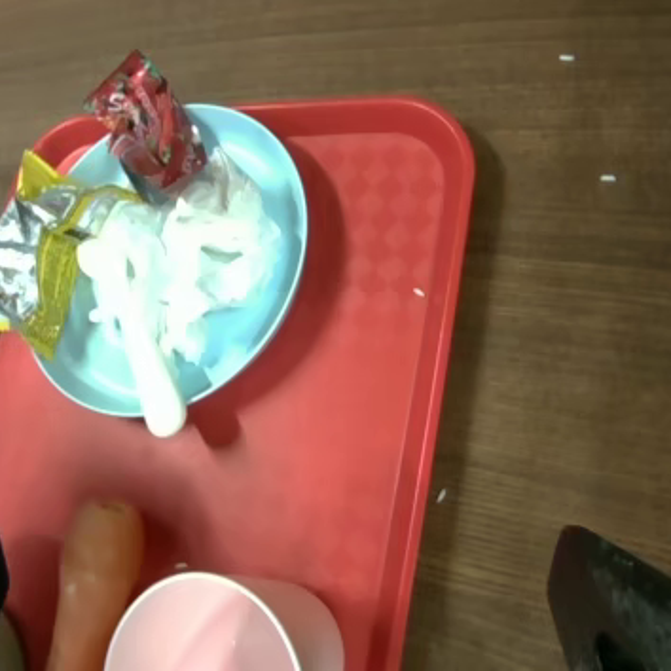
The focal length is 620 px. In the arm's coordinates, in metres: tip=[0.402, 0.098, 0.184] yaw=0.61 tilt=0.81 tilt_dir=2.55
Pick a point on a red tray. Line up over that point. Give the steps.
Red tray: at (279, 493)
Spot straight below the gripper: (432, 537)
Offset right in the image ≈ -0.071 m
Offset up in the image ≈ 0.019 m
Image right, in the arm's axes = (cos(yaw), sin(yaw)) = (cos(0.61), sin(0.61)) = (0.820, 0.573)
Image up, in the arm's axes = (-sin(yaw), cos(yaw)) = (-0.573, 0.820)
Move = offset right × image right + offset up × image up = -0.071 × (0.820, 0.573) + 0.019 × (-0.573, 0.820) = (-0.069, -0.025) m
New position = tip + move = (0.402, 0.098) + (-0.069, -0.025) = (0.333, 0.073) m
Distance to move = √((-0.069)² + (-0.025)²) = 0.073 m
Lined up before moving (within 0.02 m)? 0.073 ≥ 0.02, so no
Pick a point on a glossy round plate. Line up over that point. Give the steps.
Glossy round plate: at (90, 374)
Spot straight below the gripper: (432, 537)
Offset right in the image ≈ -0.186 m
Offset up in the image ≈ 0.088 m
Image right, in the arm's axes = (cos(yaw), sin(yaw)) = (cos(0.61), sin(0.61)) = (0.820, 0.573)
Image up, in the arm's axes = (-sin(yaw), cos(yaw)) = (-0.573, 0.820)
Move = offset right × image right + offset up × image up = -0.186 × (0.820, 0.573) + 0.088 × (-0.573, 0.820) = (-0.203, -0.034) m
New position = tip + move = (0.402, 0.098) + (-0.203, -0.034) = (0.199, 0.064) m
Distance to move = √((-0.203)² + (-0.034)²) = 0.206 m
Lined up before moving (within 0.02 m)? 0.206 ≥ 0.02, so no
